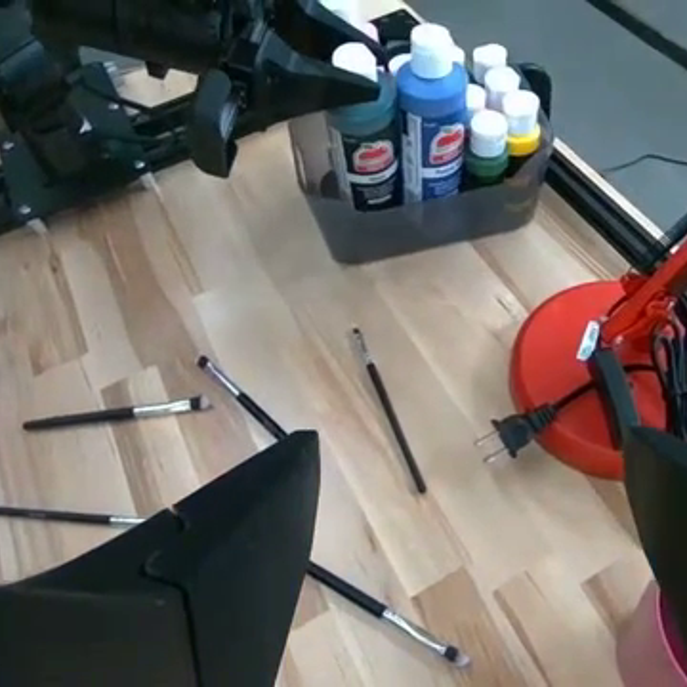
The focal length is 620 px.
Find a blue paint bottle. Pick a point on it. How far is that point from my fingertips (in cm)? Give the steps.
Where the fingertips would meet: pixel (484, 449), depth ≈ 10.9 cm
Blue paint bottle: pixel (432, 83), depth ≈ 41.5 cm
Ahead = object depth - fingertip depth = 41.5 - 10.9 = 30.6 cm
Right of the fingertips ≈ -0.5 cm
Down from the fingertips ≈ -19.3 cm
Distance = √(ahead² + right² + down²) = √(30.6² + (-0.5)² + (-19.3)²) = 36.2 cm
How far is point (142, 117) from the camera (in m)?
0.618
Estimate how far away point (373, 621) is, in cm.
36.1
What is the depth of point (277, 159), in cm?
59.7
